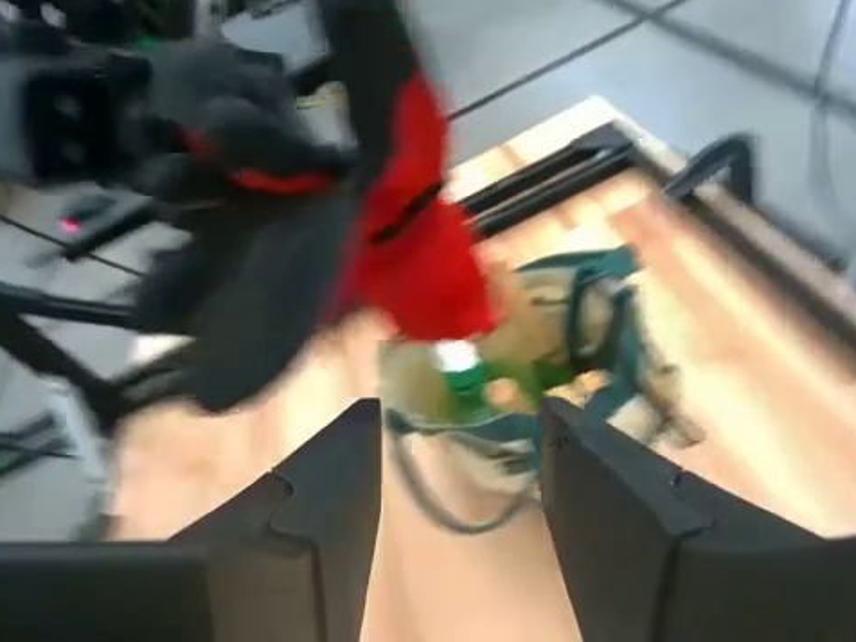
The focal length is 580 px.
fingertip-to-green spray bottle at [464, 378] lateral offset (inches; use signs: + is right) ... +1.2
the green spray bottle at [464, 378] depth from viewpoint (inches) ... 16.8
